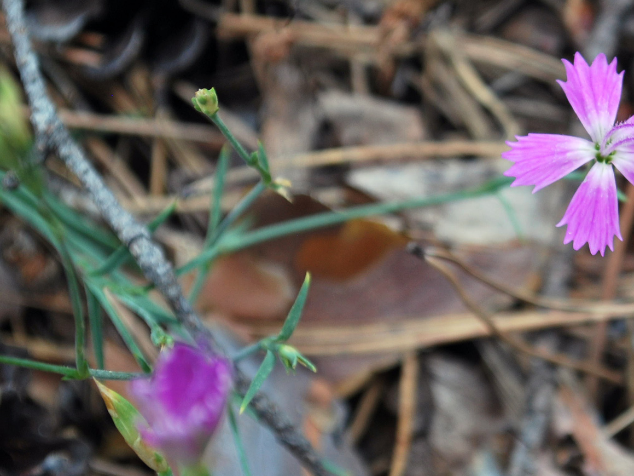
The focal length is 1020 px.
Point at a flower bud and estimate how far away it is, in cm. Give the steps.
Position in the image: (131, 428)
Opposite edges: (97, 380), (162, 472)
Apparent size = √((162 - 97)² + (472 - 380)²) = 113 px
Actual size ≈ 1.1 cm
Distance from the camera = focal length · actual size / apparent size = 1020 · 1.1 / 113 = 9.9 cm
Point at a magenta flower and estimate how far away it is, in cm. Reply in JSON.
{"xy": [611, 148], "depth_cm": 11.8}
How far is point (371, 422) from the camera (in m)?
0.160
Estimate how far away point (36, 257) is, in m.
0.163
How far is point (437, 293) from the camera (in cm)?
16.0
